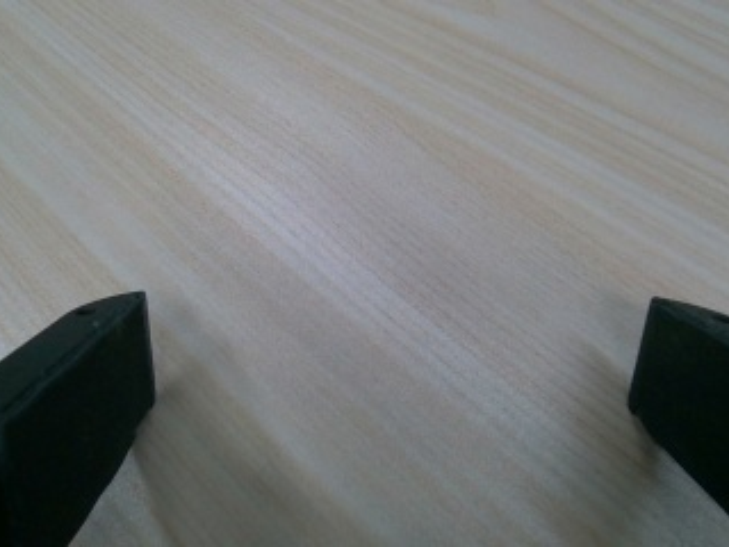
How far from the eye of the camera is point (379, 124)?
129 millimetres

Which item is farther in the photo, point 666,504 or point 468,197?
point 468,197

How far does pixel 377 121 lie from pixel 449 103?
0.021m

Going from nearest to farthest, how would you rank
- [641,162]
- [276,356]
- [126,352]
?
1. [126,352]
2. [276,356]
3. [641,162]

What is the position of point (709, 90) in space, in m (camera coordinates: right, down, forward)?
(0.095, -0.050, 0.140)

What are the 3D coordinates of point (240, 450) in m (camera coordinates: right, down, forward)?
(-0.023, 0.033, 0.092)

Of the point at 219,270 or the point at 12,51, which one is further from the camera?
the point at 12,51

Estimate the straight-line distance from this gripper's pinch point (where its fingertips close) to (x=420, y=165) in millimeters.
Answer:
37

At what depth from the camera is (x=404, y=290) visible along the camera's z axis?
0.108 meters

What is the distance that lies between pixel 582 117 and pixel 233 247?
9.7 cm

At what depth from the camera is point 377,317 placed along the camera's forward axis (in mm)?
105

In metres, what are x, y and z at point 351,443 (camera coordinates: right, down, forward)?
(-0.002, 0.032, 0.093)

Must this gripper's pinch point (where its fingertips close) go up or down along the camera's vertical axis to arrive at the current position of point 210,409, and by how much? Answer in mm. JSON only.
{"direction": "down", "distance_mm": 20}

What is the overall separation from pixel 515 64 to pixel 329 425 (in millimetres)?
111

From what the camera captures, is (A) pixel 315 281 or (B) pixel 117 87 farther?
(B) pixel 117 87

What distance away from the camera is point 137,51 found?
139 millimetres

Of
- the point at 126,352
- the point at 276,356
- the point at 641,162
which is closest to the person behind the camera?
the point at 126,352

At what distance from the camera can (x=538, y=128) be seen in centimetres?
13.1

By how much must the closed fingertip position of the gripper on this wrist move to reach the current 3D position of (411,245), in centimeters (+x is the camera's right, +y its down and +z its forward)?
(0.7, -1.3, 0.1)

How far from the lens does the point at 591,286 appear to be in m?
0.111

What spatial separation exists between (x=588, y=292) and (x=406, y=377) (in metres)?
0.045

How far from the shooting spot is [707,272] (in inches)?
4.49

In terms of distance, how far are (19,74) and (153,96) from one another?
0.133 feet

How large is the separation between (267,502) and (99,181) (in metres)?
0.085

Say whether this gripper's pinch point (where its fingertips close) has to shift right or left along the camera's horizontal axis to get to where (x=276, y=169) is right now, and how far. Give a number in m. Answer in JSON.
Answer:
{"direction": "left", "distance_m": 0.025}

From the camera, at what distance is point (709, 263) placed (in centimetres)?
11.5

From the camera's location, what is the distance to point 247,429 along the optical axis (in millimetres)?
94
